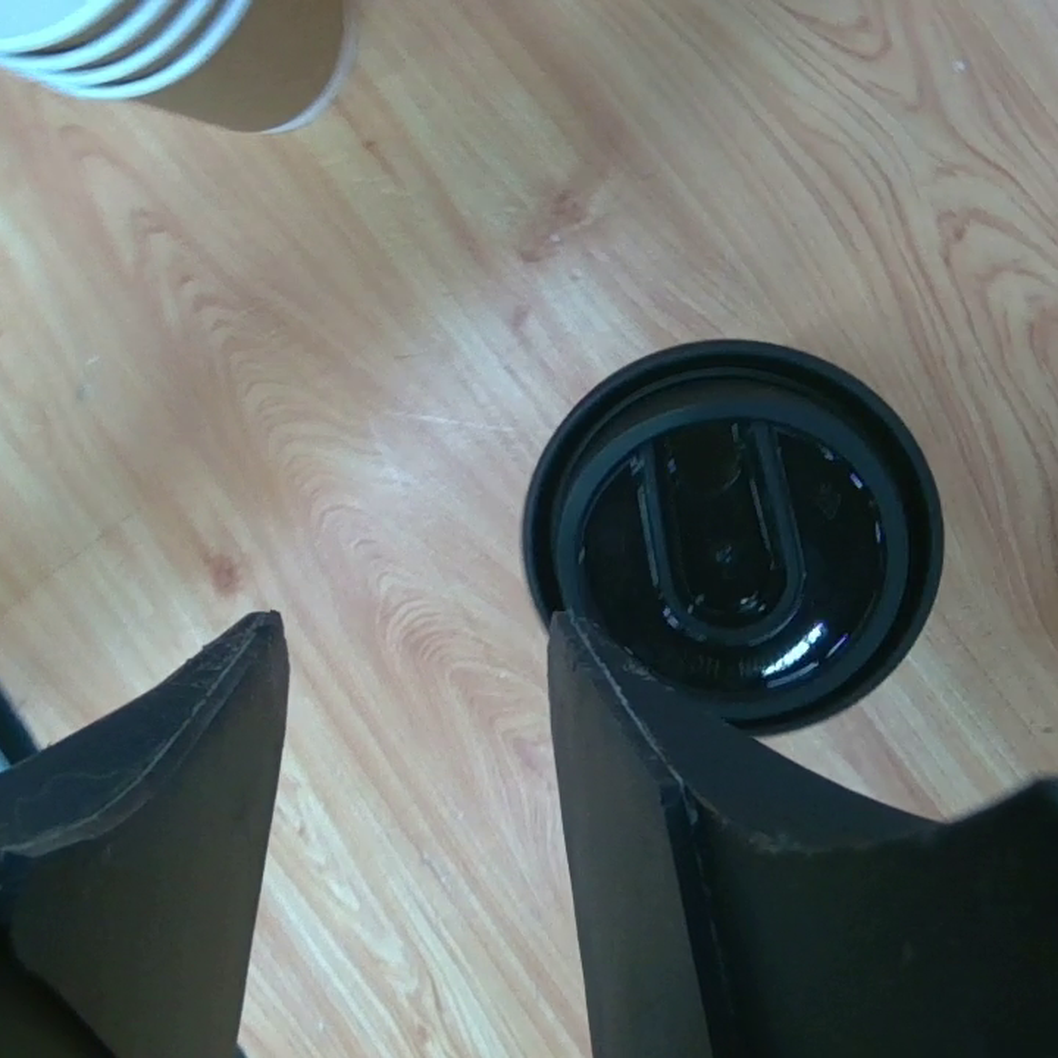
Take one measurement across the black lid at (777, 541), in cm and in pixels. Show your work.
Real size ~ 8.6 cm
Edge pixels: (563, 422), (923, 623)
Size in the image = sqrt((923 - 563)**2 + (623 - 422)**2) = 412 px
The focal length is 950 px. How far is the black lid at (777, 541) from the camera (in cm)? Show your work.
Depth = focal length * real size / size in the image = 950 * 8.6 / 412 = 19.8 cm
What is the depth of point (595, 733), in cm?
10.5
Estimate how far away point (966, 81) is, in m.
0.264
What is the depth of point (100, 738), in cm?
9.3
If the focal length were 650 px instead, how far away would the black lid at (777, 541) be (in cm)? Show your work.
Depth = focal length * real size / size in the image = 650 * 8.6 / 412 = 13.6 cm
